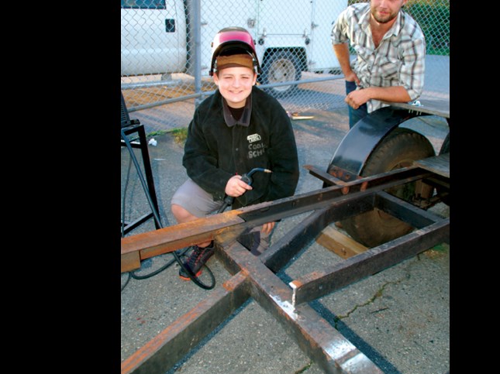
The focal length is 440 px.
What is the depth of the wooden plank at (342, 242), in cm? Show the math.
Endpoints: (322, 231), (358, 254)
Real size ≈ 32.1 cm
Size in the image = √((358 - 322)² + (254 - 231)²) = 43 px
Depth = focal length · real size / size in the image = 440 · 32.1 / 43 = 328.5 cm
